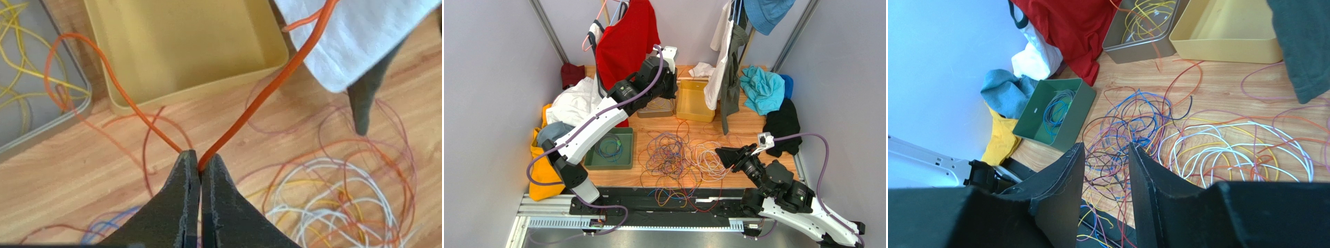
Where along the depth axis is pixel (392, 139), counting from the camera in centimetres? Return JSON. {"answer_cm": 53.7}
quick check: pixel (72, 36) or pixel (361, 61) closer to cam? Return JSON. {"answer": "pixel (361, 61)"}
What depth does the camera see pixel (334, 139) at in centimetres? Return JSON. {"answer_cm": 51.9}
